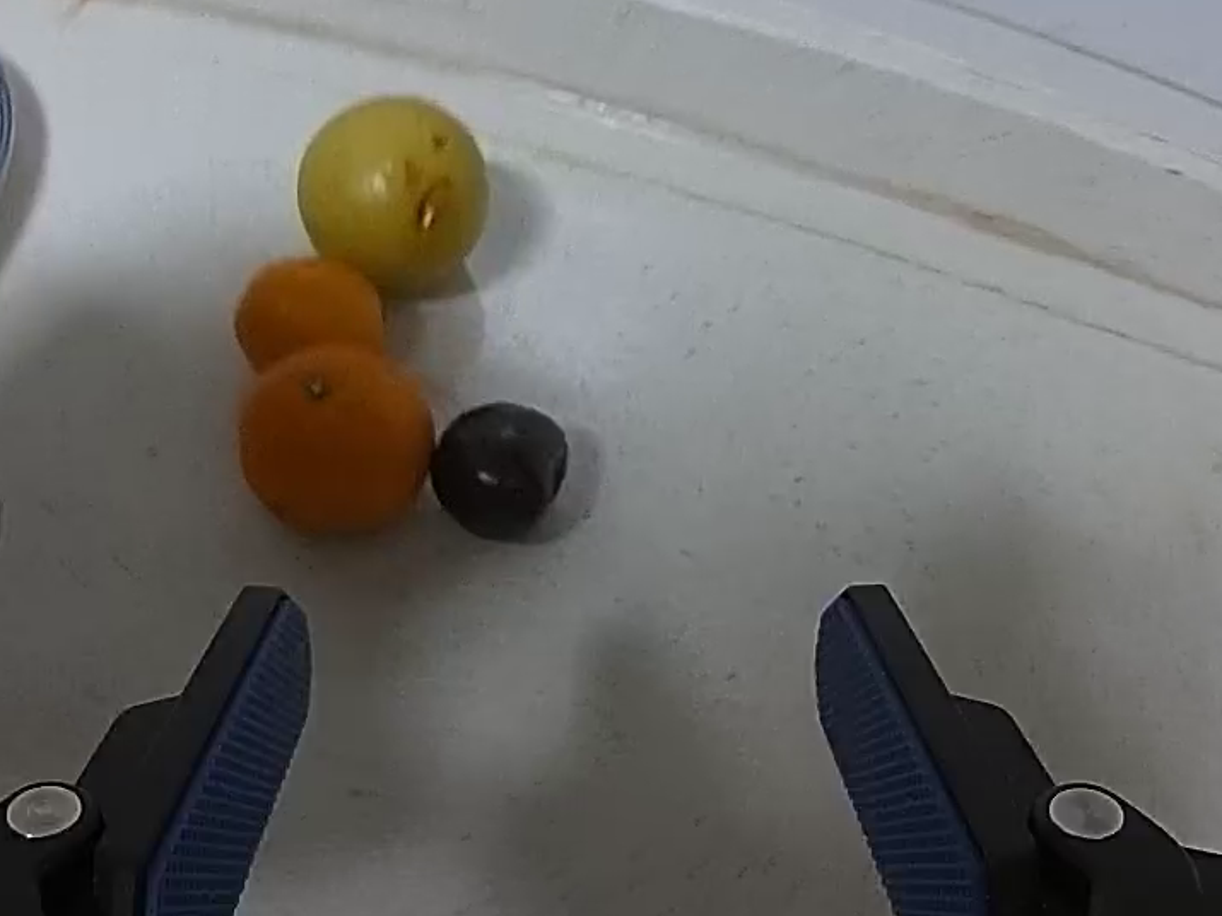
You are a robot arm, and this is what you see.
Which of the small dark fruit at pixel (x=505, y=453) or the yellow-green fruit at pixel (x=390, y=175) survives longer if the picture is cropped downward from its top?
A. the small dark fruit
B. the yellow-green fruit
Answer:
A.
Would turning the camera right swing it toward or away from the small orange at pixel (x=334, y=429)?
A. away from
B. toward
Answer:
A.
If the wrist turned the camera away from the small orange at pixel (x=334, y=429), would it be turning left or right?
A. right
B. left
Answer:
A.
